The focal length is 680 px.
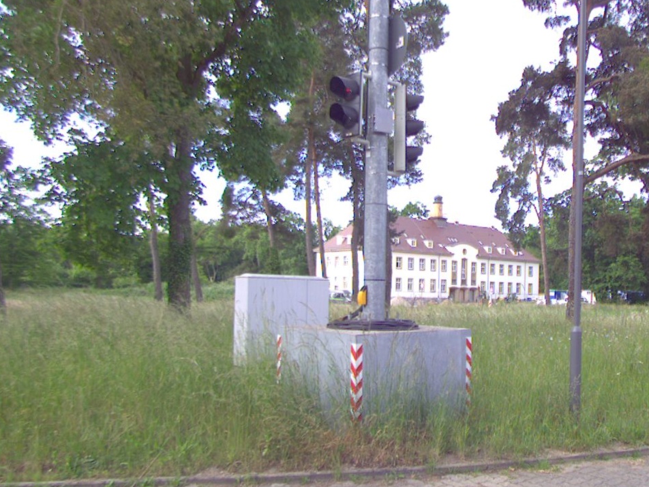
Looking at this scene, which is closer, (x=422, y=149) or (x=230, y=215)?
(x=422, y=149)

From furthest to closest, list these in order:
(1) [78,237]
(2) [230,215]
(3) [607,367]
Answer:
1. (2) [230,215]
2. (1) [78,237]
3. (3) [607,367]

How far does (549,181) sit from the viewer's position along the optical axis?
71.6 metres

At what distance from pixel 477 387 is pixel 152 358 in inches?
130

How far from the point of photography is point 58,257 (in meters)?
18.6

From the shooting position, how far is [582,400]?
633 cm

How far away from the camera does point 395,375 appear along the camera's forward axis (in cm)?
574

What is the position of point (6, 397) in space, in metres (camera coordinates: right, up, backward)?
(-2.50, -1.20, -5.76)

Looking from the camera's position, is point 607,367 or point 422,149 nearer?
point 422,149

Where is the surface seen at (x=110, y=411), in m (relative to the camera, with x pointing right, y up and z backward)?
(-1.81, -1.39, -6.03)

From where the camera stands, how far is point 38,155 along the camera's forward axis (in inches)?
639

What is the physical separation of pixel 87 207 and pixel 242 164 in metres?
4.25

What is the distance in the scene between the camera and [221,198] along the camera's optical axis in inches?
2310

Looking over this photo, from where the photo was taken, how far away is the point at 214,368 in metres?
6.57

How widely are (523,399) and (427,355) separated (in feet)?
3.81

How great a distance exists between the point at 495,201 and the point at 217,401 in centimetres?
6558

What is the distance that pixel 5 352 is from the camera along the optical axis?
6.51m

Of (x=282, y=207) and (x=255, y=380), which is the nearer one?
(x=255, y=380)

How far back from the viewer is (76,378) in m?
6.42

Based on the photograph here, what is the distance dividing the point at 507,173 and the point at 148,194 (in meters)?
53.4

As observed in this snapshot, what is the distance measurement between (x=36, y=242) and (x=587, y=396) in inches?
624

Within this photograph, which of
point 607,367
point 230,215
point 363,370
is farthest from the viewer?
point 230,215

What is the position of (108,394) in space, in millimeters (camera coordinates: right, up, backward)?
(-1923, -1326, -6395)
